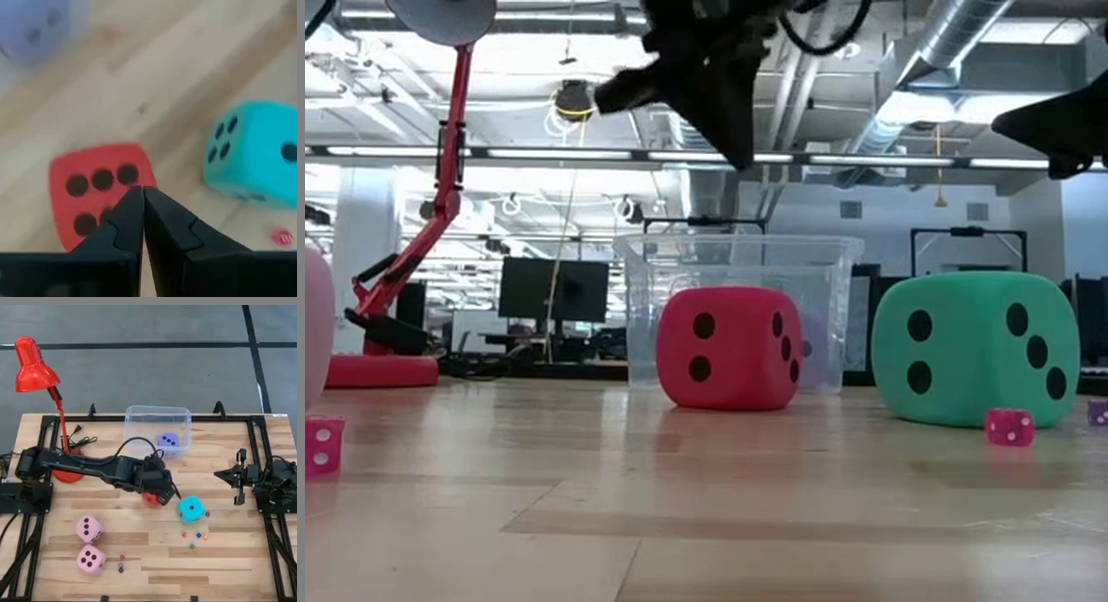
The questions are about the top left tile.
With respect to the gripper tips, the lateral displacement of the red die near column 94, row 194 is 0.029m left.
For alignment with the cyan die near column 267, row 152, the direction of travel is right.
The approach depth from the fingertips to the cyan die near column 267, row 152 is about 0.103m.
